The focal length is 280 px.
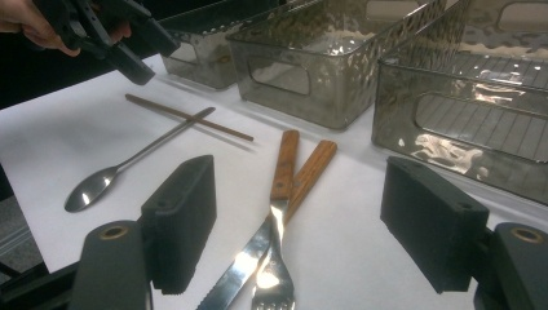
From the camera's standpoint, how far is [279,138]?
281 millimetres

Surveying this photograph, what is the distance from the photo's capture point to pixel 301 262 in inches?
6.88

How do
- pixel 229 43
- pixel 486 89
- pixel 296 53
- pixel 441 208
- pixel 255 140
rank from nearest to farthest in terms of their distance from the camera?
pixel 441 208, pixel 486 89, pixel 296 53, pixel 255 140, pixel 229 43

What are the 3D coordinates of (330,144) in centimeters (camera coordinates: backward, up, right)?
(-24.7, 1.0, 5.0)

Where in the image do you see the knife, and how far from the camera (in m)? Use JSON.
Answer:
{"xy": [255, 243], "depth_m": 0.183}

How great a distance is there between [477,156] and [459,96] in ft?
0.15

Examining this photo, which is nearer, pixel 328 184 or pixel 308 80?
pixel 328 184

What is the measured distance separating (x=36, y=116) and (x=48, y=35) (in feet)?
0.56

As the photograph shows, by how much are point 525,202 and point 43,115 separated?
0.54 metres

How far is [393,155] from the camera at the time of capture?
24.1 cm

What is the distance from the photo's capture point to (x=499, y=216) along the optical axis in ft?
0.60

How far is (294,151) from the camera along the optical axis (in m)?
0.24

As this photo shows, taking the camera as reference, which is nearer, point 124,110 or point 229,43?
point 229,43

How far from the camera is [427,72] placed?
187 mm

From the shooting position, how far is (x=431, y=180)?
0.270 feet

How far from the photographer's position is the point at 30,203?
0.25 meters

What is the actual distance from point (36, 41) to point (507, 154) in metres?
0.43

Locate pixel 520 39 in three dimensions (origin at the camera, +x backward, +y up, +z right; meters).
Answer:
(-0.340, 0.141, 0.300)
